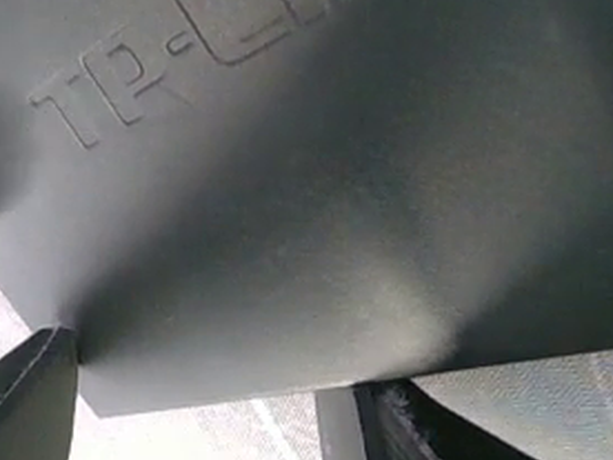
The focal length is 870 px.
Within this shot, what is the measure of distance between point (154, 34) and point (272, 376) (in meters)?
0.052

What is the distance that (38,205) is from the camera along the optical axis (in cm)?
12.7

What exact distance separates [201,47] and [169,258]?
0.114ft

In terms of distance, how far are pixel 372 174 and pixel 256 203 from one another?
0.017 meters

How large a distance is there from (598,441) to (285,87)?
0.255 feet

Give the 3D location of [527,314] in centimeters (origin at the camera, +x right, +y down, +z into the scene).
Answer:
(2.3, 0.9, 9.4)

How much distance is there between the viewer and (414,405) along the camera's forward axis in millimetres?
107

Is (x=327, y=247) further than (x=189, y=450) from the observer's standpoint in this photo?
No

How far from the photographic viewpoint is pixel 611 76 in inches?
2.98

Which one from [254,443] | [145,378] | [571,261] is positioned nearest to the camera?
[571,261]

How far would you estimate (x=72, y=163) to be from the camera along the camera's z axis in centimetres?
11.8

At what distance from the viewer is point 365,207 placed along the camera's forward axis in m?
0.097

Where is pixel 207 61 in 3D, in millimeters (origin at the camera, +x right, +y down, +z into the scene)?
(-11, -19, 96)

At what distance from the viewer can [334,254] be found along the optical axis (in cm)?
10.3

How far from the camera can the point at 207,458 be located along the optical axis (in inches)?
7.71

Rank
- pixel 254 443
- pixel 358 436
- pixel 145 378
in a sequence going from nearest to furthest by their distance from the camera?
pixel 358 436, pixel 145 378, pixel 254 443

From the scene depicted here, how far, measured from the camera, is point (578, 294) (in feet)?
0.295

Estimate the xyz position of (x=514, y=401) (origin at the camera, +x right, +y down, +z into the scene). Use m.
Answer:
(0.032, 0.027, 0.138)

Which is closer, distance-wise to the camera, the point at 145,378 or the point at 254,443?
the point at 145,378

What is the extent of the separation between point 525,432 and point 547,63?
8.0cm

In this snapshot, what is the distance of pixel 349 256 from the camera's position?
4.03 inches

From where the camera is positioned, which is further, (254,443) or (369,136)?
(254,443)
